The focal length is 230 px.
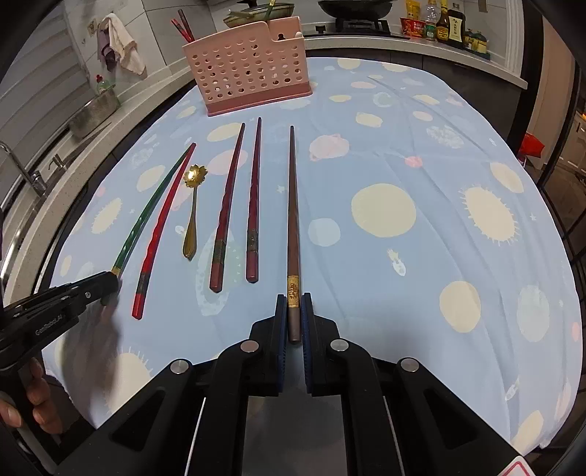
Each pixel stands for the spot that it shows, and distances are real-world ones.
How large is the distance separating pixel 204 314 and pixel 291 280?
0.063 m

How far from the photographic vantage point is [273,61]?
0.844 ft

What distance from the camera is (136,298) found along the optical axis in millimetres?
151

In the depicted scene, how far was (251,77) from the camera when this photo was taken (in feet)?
0.905

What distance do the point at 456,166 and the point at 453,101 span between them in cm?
24.1

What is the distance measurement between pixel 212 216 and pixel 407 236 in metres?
0.157

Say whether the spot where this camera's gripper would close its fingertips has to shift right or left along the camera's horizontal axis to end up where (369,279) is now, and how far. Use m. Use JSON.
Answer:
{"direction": "right", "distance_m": 0.046}

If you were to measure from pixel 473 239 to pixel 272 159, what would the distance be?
19.7 cm

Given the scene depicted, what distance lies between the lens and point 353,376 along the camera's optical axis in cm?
5.8

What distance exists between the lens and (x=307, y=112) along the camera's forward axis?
269 millimetres

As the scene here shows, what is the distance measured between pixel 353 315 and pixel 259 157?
7.08 inches

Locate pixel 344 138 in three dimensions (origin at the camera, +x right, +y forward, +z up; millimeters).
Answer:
(54, 221, 116)

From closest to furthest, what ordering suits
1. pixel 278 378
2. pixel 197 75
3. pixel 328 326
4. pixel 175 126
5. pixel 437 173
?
pixel 278 378
pixel 328 326
pixel 437 173
pixel 197 75
pixel 175 126

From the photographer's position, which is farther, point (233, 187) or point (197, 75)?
point (197, 75)

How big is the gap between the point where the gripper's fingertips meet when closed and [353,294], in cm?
3.5

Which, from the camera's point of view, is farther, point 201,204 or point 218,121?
point 218,121

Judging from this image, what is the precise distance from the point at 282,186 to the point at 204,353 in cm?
14.4

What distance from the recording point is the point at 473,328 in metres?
0.102

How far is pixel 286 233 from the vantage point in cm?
16.5

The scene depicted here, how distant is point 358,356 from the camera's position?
0.067 meters

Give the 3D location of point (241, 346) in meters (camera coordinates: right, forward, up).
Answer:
(-0.018, 0.072, -0.035)

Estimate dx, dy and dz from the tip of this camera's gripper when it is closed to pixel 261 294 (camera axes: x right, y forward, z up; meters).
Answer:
(-0.022, 0.012, 0.005)

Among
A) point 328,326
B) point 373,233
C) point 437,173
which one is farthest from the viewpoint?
point 437,173

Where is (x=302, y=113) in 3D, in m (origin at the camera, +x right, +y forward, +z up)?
(0.011, 0.269, 0.179)

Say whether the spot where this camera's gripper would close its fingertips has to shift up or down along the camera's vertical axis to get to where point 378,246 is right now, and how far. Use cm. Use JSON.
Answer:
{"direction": "up", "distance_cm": 3.6}

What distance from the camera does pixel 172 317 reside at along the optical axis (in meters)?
0.141

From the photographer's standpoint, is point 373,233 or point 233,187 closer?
point 373,233
